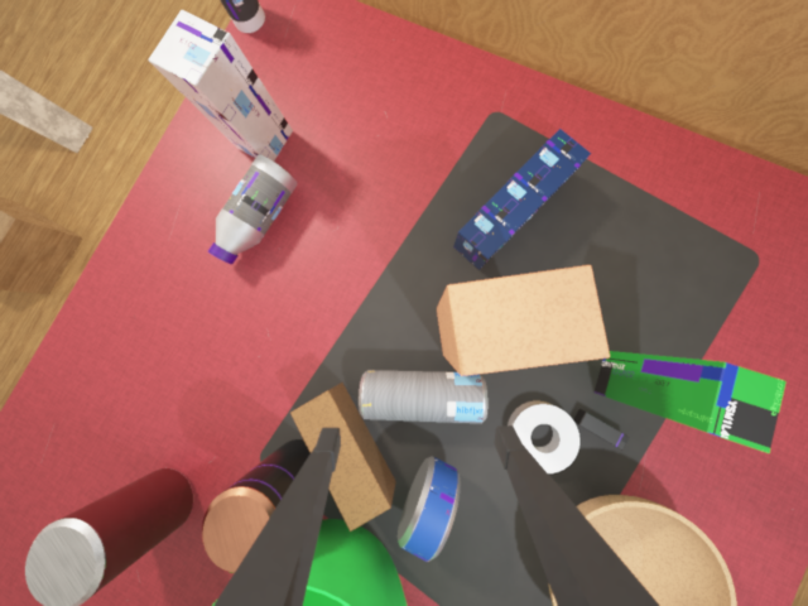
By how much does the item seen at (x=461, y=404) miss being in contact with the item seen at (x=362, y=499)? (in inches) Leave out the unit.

0.4

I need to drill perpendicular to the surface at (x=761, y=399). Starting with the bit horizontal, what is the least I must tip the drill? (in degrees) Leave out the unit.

90

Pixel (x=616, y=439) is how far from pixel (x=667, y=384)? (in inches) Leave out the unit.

4.3

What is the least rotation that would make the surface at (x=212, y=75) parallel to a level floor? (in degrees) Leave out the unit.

89

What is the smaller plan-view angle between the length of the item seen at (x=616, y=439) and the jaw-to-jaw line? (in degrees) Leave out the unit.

30

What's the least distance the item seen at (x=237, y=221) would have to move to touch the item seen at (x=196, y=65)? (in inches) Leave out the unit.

0.3

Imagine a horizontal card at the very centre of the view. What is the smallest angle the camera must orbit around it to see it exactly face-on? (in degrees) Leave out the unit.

7

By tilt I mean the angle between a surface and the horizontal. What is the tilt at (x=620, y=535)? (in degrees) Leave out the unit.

0

